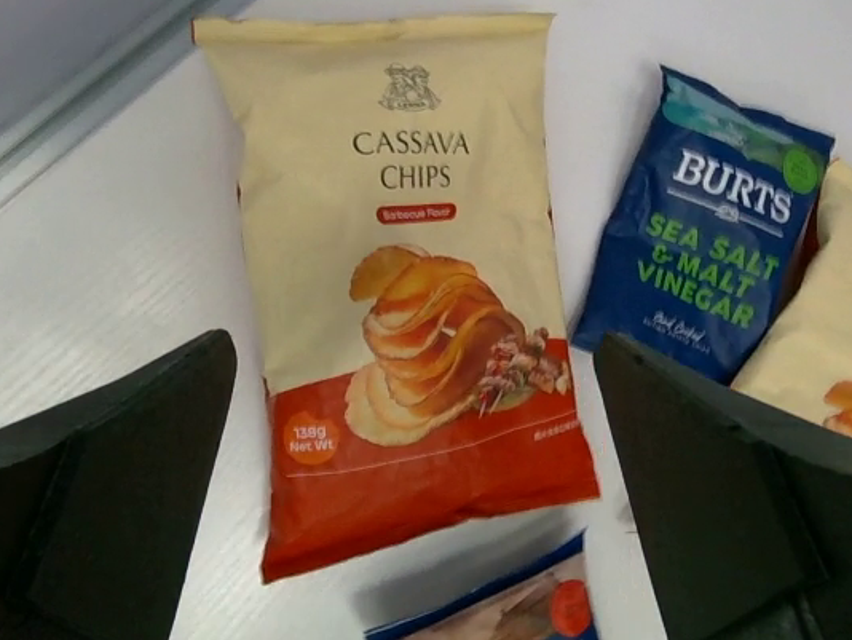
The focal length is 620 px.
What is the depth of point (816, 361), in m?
0.382
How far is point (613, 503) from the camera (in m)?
0.389
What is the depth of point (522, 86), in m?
0.346
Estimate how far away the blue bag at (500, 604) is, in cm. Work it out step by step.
Actual size ≈ 10.8 cm
Edge pixels: (400, 621), (586, 590)
Size in the image = sqrt((586 - 400)^2 + (621 - 590)^2) = 189 px
Distance = focal length * actual size / size in the image = 620 * 10.8 / 189 = 35.4 cm
